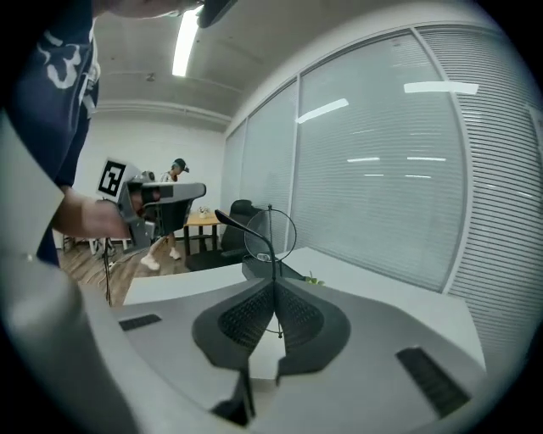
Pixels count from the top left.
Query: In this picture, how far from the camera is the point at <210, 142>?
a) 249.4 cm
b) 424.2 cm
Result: a) 249.4 cm
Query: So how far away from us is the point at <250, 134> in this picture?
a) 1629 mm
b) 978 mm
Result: a) 1629 mm
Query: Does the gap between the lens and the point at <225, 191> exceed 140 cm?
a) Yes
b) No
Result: a) Yes
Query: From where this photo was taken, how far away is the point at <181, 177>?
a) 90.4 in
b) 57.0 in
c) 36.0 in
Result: a) 90.4 in
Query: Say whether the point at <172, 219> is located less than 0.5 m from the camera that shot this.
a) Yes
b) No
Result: a) Yes
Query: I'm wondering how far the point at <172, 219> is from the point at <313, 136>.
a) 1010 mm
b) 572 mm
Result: a) 1010 mm
